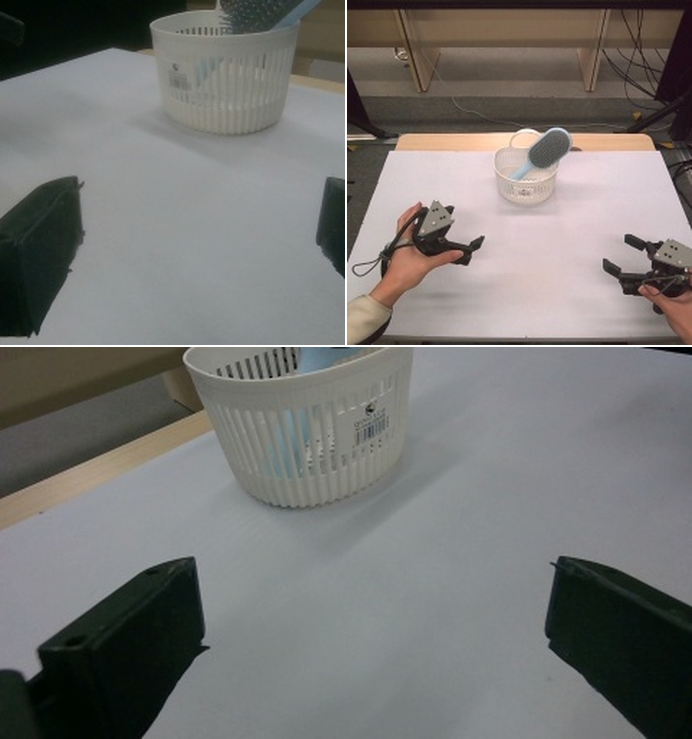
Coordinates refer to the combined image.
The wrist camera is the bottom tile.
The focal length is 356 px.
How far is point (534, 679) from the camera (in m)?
0.176
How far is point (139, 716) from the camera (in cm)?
6.5
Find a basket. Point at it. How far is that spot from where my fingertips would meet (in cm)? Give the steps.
Where the fingertips would meet: pixel (376, 567), depth ≈ 11.4 cm
Basket: pixel (310, 437), depth ≈ 22.1 cm
Forward = object depth - fingertip depth = 22.1 - 11.4 = 10.7 cm
Right of the fingertips ≈ -3.2 cm
Down from the fingertips ≈ -7.4 cm
Total distance = √(forward² + right² + down²) = √(10.7² + (-3.2)² + (-7.4)²) = 13.4 cm
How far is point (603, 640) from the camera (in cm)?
7.3
